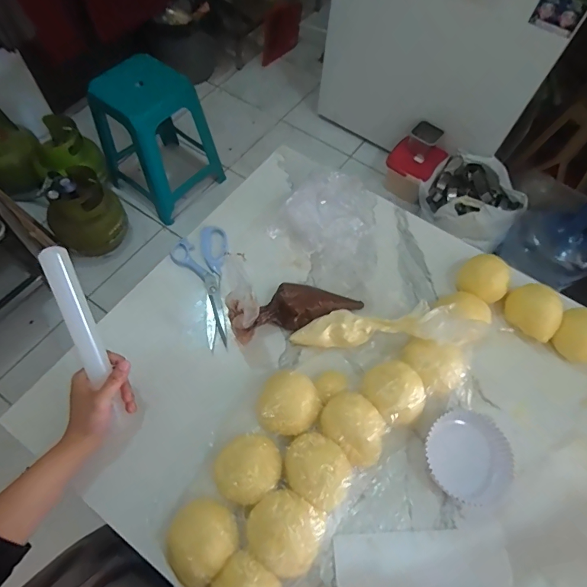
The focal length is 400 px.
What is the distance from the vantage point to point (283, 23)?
5.779ft

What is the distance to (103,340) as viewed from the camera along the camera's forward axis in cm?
55.7

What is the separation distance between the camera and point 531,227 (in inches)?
50.97

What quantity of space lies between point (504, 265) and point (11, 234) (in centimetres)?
118.4

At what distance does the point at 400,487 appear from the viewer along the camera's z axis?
474 millimetres

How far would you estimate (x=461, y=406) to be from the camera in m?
0.514

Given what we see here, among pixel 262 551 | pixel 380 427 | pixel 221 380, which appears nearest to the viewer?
pixel 262 551

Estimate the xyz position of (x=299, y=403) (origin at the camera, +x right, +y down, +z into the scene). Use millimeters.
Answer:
(7, 141, 508)

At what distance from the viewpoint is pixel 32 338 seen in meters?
1.325

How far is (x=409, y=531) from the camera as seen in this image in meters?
0.451

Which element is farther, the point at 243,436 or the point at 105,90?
the point at 105,90

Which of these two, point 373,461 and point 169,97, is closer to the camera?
point 373,461

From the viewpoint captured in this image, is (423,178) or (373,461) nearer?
(373,461)

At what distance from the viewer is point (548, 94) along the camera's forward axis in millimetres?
1574

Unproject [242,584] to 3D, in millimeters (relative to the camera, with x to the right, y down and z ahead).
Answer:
(-51, 292, 400)

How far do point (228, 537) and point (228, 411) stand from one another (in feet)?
0.463

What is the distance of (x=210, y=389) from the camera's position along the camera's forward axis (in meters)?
0.528

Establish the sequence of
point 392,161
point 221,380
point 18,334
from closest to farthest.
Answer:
point 221,380 < point 18,334 < point 392,161

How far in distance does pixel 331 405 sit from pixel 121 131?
1.422m

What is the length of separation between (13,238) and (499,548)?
125.9cm

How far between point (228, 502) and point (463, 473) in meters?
0.281

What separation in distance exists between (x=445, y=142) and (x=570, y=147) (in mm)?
459

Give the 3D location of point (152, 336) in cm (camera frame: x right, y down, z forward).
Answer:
(-19.7, 6.1, 55.8)
